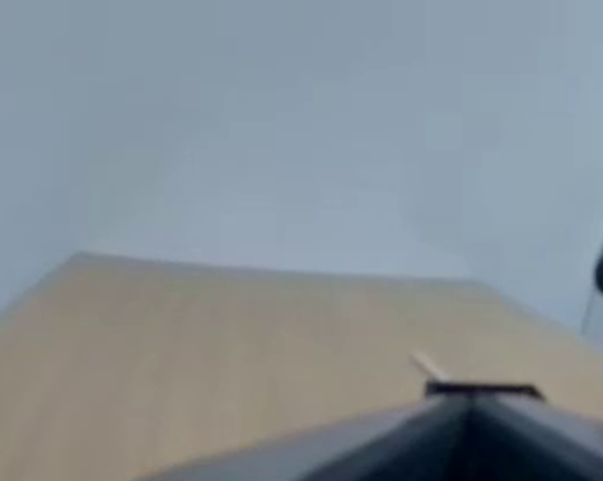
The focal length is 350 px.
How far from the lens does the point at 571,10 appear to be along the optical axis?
777mm

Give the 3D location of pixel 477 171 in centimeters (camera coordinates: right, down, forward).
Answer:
(47.1, -19.4, 87.6)

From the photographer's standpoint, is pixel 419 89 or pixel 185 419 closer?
pixel 185 419

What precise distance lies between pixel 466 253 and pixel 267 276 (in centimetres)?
54.8

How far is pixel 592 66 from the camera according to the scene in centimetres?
83.4

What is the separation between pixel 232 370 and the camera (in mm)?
440

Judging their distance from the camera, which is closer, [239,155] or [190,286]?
[190,286]

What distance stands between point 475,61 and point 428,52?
145 millimetres

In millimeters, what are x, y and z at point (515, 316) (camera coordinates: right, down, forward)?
(450, 178, 665)

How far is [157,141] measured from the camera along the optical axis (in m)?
0.761

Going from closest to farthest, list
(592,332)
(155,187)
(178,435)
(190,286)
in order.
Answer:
(178,435) → (190,286) → (155,187) → (592,332)

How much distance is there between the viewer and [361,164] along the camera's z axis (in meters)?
0.830

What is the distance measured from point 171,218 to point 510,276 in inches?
37.70

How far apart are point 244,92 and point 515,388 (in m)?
0.743

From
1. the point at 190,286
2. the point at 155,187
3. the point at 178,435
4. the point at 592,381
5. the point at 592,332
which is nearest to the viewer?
the point at 178,435

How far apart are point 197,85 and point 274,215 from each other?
0.320 m

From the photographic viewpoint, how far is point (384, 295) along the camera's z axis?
756 mm

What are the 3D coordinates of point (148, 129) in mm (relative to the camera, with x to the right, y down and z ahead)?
(-323, -217, 753)

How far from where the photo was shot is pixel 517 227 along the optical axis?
3.083ft

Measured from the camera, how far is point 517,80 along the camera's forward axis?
820mm

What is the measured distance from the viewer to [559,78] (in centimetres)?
83.2

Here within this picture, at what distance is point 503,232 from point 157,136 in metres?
0.932

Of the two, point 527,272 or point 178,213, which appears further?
point 527,272
